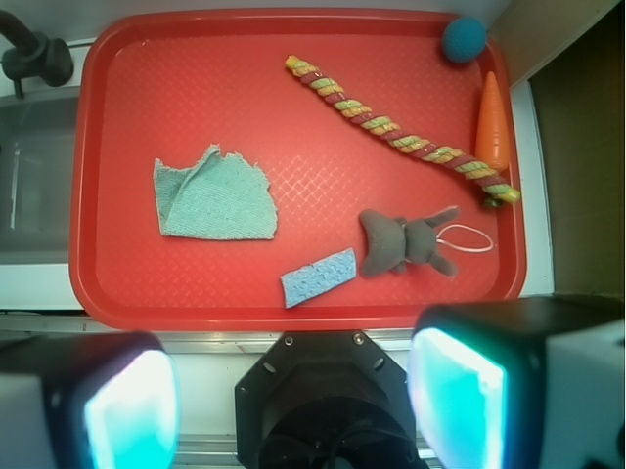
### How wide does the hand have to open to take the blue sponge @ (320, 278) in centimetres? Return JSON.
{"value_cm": 2.7}

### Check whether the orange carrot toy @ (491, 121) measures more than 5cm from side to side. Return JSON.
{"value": false}

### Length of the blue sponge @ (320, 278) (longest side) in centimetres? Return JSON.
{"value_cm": 6.5}

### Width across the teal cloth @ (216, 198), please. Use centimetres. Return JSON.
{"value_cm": 10.0}

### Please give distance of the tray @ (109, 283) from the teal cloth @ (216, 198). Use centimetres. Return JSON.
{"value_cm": 12.8}

